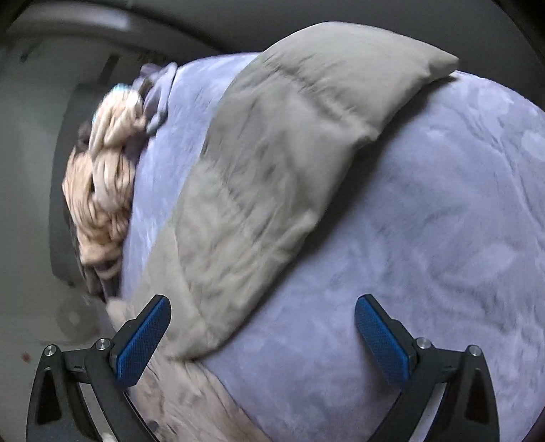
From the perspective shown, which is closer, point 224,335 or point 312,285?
point 312,285

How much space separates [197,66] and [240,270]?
0.36 meters

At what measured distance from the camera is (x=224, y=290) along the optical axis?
0.18m

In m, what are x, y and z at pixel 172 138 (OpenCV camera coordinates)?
(-0.163, -0.139, 0.317)

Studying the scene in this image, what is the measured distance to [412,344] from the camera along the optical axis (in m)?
0.06

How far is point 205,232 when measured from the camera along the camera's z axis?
0.20 meters

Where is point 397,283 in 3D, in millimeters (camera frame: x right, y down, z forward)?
(78, 37, 116)

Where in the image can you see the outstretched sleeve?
(268, 163)

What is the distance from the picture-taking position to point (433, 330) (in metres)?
0.09

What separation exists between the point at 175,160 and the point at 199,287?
196mm

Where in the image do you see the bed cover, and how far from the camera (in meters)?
(429, 223), 0.098 meters

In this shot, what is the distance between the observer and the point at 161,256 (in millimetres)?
262

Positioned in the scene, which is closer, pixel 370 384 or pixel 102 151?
pixel 370 384

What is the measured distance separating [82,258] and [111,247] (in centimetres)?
10.5

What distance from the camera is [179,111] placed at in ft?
1.01

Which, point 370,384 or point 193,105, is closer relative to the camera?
point 370,384

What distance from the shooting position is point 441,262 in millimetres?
97

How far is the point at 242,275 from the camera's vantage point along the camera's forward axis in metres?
0.17

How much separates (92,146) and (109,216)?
0.21 metres
